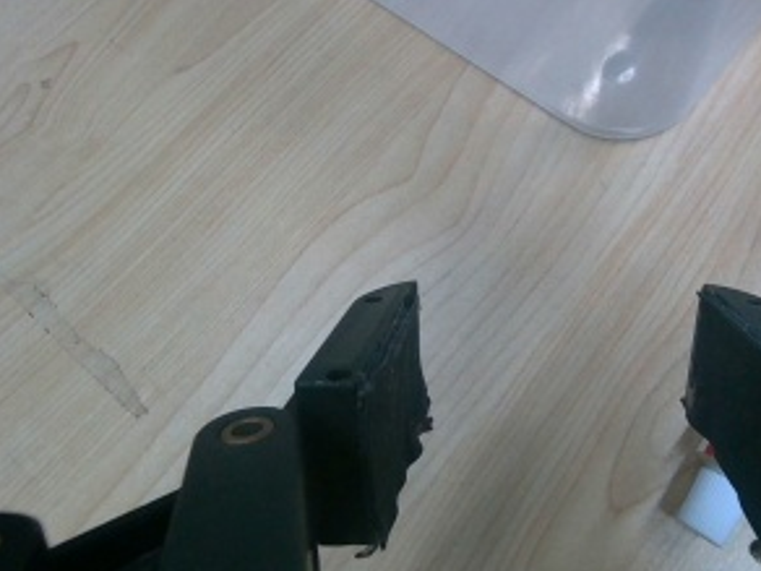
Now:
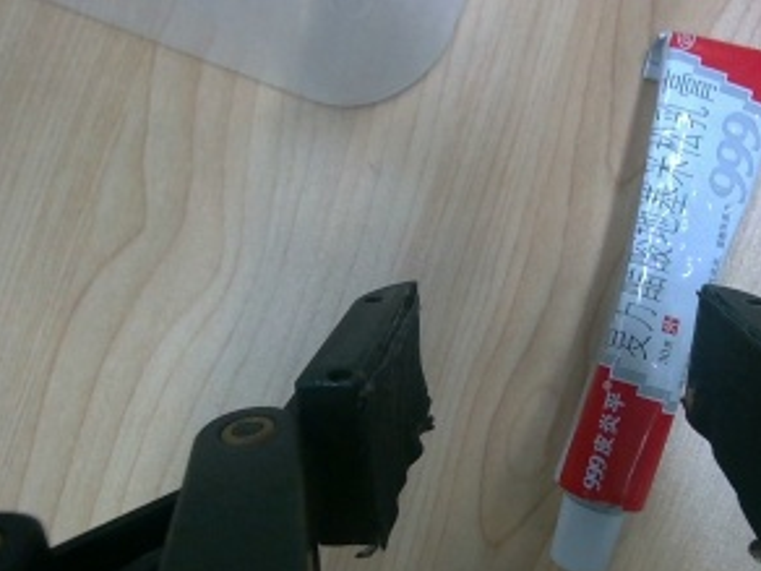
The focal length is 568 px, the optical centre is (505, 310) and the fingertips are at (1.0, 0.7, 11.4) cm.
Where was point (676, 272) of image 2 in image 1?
out of view
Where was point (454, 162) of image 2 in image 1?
[667, 197]
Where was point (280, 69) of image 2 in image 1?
[553, 96]
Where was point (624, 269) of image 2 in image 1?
out of view
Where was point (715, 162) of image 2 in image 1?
out of view
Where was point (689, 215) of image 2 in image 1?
out of view
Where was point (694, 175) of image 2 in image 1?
out of view
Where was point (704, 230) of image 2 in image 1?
out of view
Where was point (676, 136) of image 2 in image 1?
out of view
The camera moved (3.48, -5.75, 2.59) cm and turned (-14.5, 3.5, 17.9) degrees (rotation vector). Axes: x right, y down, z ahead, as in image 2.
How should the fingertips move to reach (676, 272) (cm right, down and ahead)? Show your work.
Match in image 1: out of view, so can't triangulate
Depth ≈ 12.7 cm
Right of the camera = (x - centre x) · depth / focal length = (676 - 505) · 12.7 / 568 = 3.8 cm
Down from the camera = (y - centre y) · depth / focal length = (272 - 310) · 12.7 / 568 = -0.8 cm
From the fingertips = (right, down, depth) - fingertips = (3.8, -0.8, 12.7) - (1.0, 0.7, 11.4) = (2.8, -1.5, 1.3) cm
Between the fingers? no
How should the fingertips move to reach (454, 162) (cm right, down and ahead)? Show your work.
Match in image 1: (667, 197)
Lens distortion: small
Without the rotation = (667, 197) rotated by (14.5, -3.5, -17.9) degrees = (575, -4)
Shift in y = -4 - 162 = -166 px
Pixels from centre = -4 - 310 = -314 px
Depth = (focal length · move down - pixels from centre · move ahead) / shift = (568 · (-5.75) - (-314) · 2.59) / (-166) = (-3266 - (-813.26)) / (-166) = -2452.74 / (-166) = 14.8 cm
Right of the camera = (x - centre x) · depth / focal length = (454 - 505) · 14.8 / 568 = -1.3 cm
Down from the camera = (y - centre y) · depth / focal length = (162 - 310) · 14.8 / 568 = -3.9 cm
From the fingertips = (right, down, depth) - fingertips = (-1.3, -3.9, 14.8) - (1.0, 0.7, 11.4) = (-2.3, -4.6, 3.4) cm
Between the fingers? no
